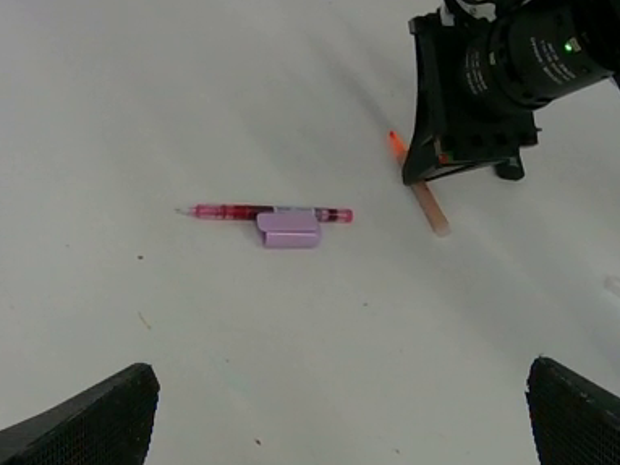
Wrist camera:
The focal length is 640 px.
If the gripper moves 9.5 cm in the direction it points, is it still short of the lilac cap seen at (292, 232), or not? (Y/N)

Y

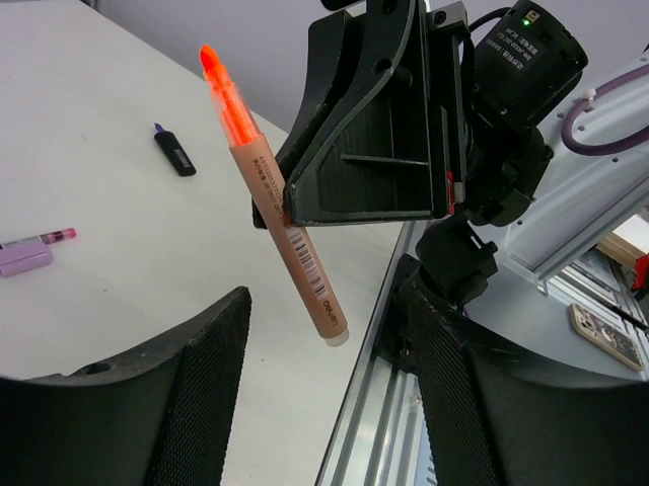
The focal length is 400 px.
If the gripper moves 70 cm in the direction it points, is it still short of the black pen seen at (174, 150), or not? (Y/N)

N

